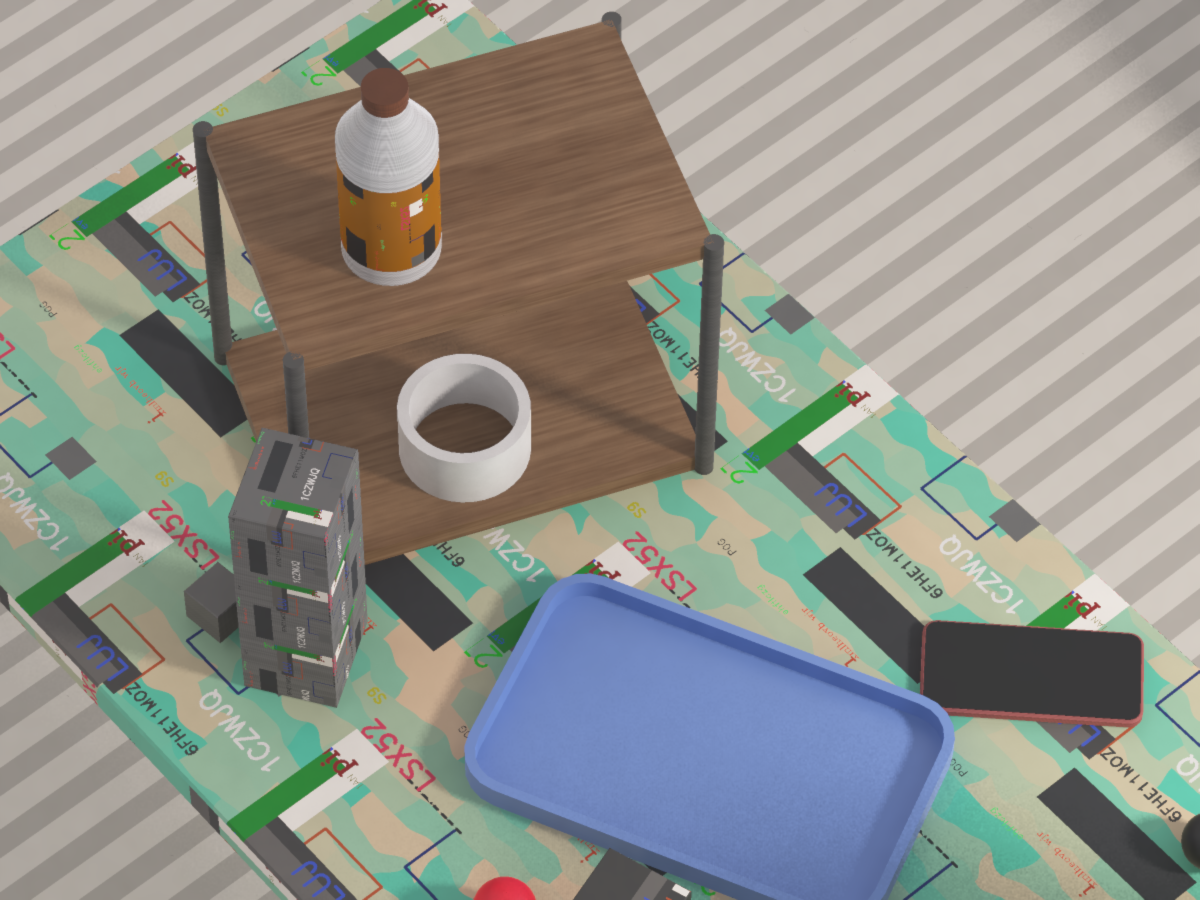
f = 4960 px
- How far away from the viewer does the tray @ column 707, row 748 sit in feet? Just the number.
= 10.9
- Compute the depth of the phone @ column 1033, row 673 in camera coordinates. [feet] Just the number.
= 11.0
- depth from camera for the bottle @ column 388, row 183
[feet] Just the number.
= 10.3
- What is the distance between the tray @ column 707, row 748 and the phone @ column 1033, row 673, measured point to point in feet? Just the number.
= 0.8
